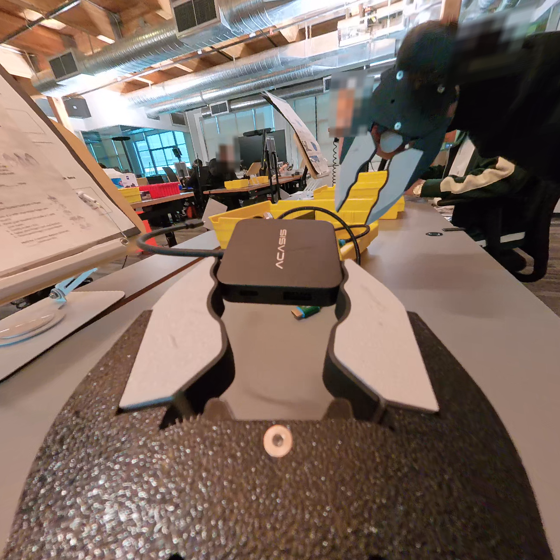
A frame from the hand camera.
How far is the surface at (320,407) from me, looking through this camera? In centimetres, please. 19.3 centimetres
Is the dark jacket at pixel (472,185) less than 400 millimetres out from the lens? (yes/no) no
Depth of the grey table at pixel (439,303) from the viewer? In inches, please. 12.1 inches
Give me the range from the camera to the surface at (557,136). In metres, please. 0.251 metres
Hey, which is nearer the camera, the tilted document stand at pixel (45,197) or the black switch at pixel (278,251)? the black switch
